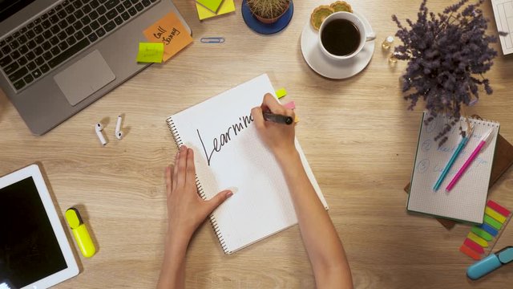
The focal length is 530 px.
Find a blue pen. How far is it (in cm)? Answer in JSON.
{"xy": [453, 159], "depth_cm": 104.6}
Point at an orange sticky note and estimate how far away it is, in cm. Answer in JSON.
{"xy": [168, 34], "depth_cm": 108.2}
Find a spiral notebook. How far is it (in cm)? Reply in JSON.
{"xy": [238, 164], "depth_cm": 107.2}
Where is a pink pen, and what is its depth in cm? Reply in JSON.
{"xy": [469, 160], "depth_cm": 104.5}
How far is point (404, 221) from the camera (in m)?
1.063
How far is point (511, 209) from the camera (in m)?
1.051
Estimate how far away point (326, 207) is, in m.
1.065
